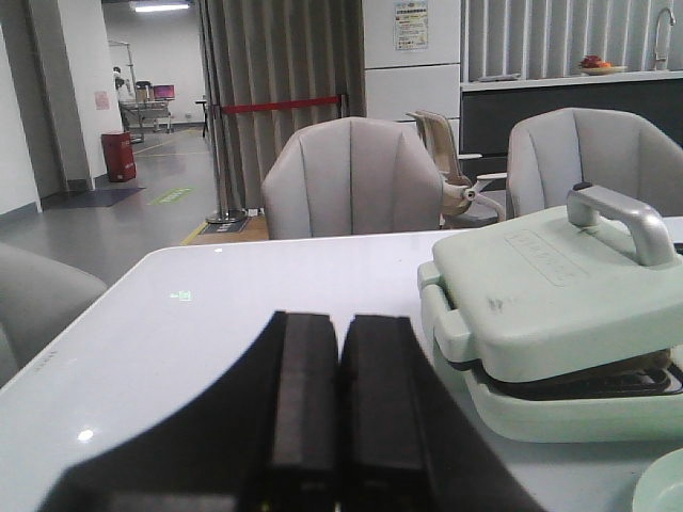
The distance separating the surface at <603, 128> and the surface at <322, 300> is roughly 104.1 cm.
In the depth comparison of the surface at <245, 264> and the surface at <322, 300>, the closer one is the surface at <322, 300>.
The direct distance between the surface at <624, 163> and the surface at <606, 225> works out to 101.9 cm.
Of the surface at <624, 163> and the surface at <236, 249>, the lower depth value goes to the surface at <236, 249>.
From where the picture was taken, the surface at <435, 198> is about 136.2 cm away.
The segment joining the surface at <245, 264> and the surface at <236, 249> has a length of 9.0 cm.
